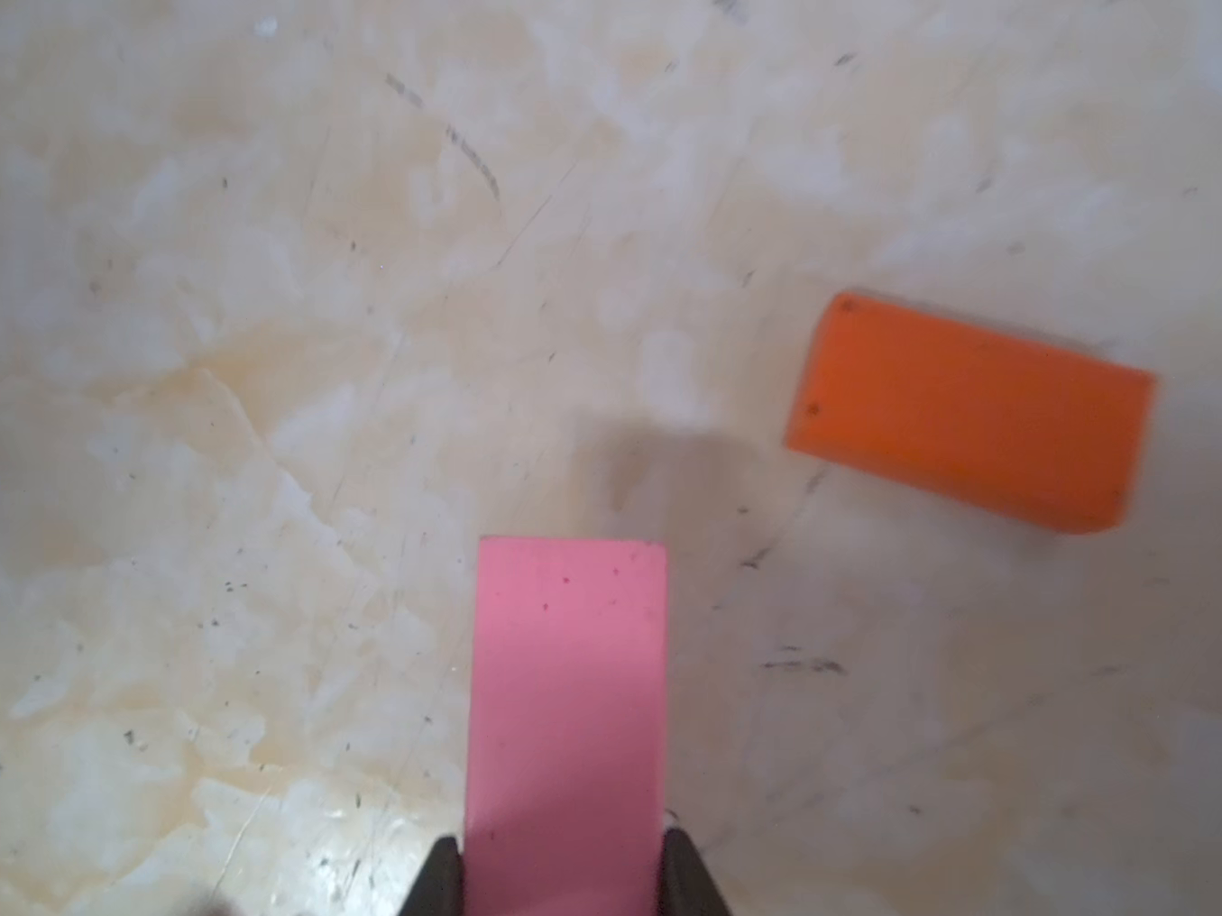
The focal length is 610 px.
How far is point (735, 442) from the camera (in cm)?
13.8
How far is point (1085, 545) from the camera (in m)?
0.12
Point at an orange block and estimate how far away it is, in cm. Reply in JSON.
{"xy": [977, 415], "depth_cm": 11.7}
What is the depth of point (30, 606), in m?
0.16
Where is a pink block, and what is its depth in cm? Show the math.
Pixel: (567, 696)
Edge pixels: (468, 761), (664, 769)
Apparent size = sqrt((664 - 468)^2 + (769 - 761)^2) = 196 px
Physical size: about 2.8 cm
Distance from the camera = focal length * physical size / apparent size = 610 * 2.8 / 196 = 8.7 cm
